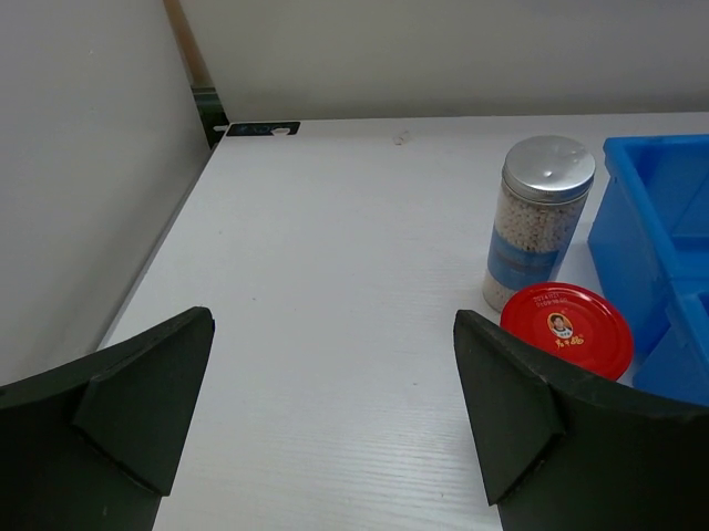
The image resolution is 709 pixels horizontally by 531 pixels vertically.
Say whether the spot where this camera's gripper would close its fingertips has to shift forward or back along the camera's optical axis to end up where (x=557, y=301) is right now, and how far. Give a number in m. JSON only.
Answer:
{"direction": "forward", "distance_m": 0.092}

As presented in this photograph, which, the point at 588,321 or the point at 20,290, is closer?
the point at 588,321

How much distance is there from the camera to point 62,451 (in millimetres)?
74

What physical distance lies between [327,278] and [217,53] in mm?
393

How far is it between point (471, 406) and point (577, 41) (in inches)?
22.27

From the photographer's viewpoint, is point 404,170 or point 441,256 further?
point 404,170

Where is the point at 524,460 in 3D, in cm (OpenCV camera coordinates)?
(3.7, 3.9, 8.9)

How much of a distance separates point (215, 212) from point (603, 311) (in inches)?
17.27

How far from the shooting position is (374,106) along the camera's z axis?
63.8 centimetres

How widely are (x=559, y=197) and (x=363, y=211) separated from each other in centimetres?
25.5

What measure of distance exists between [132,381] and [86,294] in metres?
0.436

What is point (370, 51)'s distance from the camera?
57.7cm

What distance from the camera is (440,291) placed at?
0.421 m

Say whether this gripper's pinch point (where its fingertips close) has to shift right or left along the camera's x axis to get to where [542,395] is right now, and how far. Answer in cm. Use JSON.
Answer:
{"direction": "right", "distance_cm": 4.2}

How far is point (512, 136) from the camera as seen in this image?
56.3 cm

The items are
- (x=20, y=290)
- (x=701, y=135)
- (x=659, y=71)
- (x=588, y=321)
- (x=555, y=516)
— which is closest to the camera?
(x=555, y=516)

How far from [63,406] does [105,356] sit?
0.082ft

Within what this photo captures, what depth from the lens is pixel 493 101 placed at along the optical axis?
0.601 meters

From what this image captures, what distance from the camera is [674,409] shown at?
2.46 inches

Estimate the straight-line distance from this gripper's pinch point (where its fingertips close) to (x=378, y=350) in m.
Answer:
0.247

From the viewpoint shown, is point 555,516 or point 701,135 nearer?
point 555,516

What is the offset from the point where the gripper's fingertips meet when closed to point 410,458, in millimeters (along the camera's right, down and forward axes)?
(54, 125, 176)

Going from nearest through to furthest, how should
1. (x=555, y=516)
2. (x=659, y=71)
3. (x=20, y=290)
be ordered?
(x=555, y=516)
(x=20, y=290)
(x=659, y=71)

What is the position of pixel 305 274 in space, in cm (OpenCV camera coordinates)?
(-4.3, 0.5, 45.6)

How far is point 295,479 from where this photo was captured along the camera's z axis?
1.071ft

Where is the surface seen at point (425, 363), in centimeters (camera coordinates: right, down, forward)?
(6.9, 8.1, 37.4)

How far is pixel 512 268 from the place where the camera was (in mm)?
345
